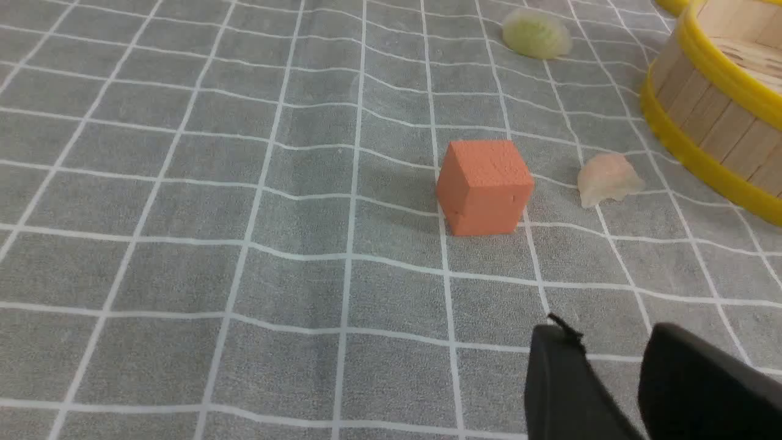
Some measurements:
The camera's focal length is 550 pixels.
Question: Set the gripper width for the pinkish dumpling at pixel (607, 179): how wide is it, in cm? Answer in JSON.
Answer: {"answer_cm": 3.4}

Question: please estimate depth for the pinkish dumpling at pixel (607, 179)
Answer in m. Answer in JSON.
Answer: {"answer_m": 0.324}

